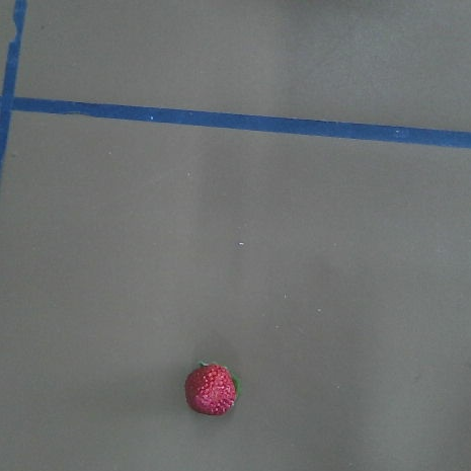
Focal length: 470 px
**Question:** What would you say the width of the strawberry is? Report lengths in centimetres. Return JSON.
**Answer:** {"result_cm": 3.2}

